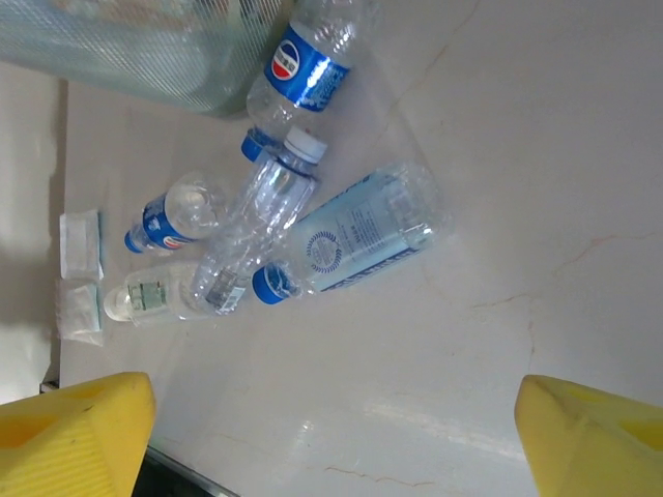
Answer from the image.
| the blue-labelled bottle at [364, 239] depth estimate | 26.4cm |
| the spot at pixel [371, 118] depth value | 32.1cm |
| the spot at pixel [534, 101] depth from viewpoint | 25.5cm |
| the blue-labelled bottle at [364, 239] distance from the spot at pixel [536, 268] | 10.9cm |
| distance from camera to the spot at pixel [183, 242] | 40.4cm |
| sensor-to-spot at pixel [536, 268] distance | 25.4cm |
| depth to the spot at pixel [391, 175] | 27.1cm |
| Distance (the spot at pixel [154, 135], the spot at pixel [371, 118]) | 29.9cm |
